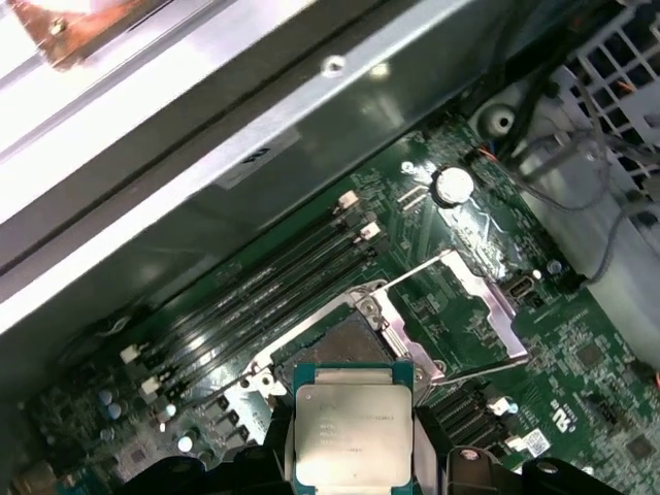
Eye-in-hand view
Of the cover at (498, 309) and the spot at pixel (202, 403), the camera is closer to the cover at (498, 309).
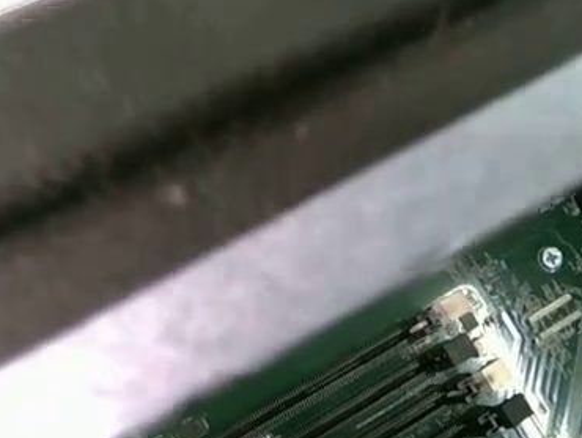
Of the spot at pixel (224, 306) and the spot at pixel (502, 418), the camera is closer to the spot at pixel (224, 306).
